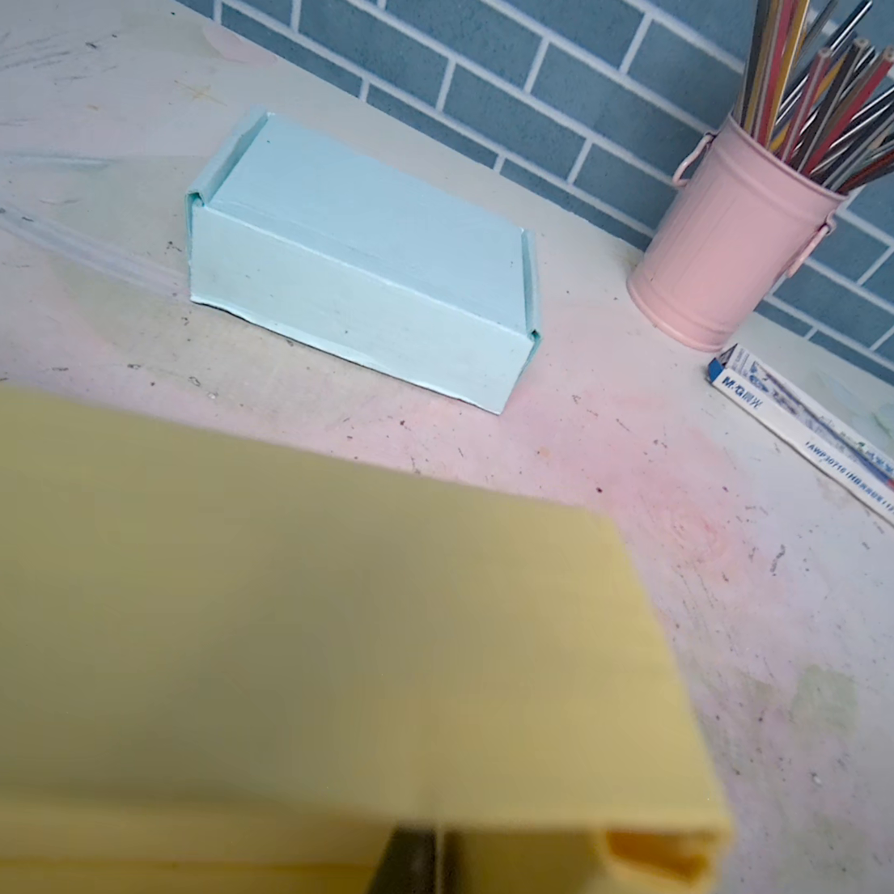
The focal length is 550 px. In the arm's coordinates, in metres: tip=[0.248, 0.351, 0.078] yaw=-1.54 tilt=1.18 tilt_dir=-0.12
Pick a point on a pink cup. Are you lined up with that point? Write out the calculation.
Pink cup: pixel (751, 217)
Spot straight below the gripper: (374, 881)
Offset right in the picture ≈ 0.191 m
Offset up in the picture ≈ 0.333 m
Picture right, in the arm's axes = (cos(yaw), sin(yaw)) = (cos(-1.54), sin(-1.54)) = (0.031, -1.000)
Picture up, in the arm's axes = (-sin(yaw), cos(yaw)) = (1.000, 0.031)
Move = offset right * picture right + offset up * picture up = 0.191 * (0.031, -1.000) + 0.333 * (1.000, 0.031) = (0.339, -0.181) m
New position = tip + move = (0.248, 0.351) + (0.339, -0.181) = (0.587, 0.170) m
Distance to move = sqrt(0.339^2 + (-0.181)^2) = 0.384 m
Lined up (within 0.02 m)? 0.384 >= 0.02, so no
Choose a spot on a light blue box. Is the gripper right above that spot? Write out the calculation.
Light blue box: pixel (341, 254)
Spot straight below the gripper: (374, 881)
Offset right in the picture ≈ -0.045 m
Offset up in the picture ≈ 0.204 m
Picture right, in the arm's axes = (cos(yaw), sin(yaw)) = (cos(-1.54), sin(-1.54)) = (0.031, -1.000)
Picture up, in the arm's axes = (-sin(yaw), cos(yaw)) = (1.000, 0.031)
Move = offset right * picture right + offset up * picture up = -0.045 * (0.031, -1.000) + 0.204 * (1.000, 0.031) = (0.203, 0.051) m
New position = tip + move = (0.248, 0.351) + (0.203, 0.051) = (0.451, 0.402) m
Distance to move = sqrt(0.203^2 + 0.051^2) = 0.209 m
Lined up (within 0.02 m)? 0.209 >= 0.02, so no
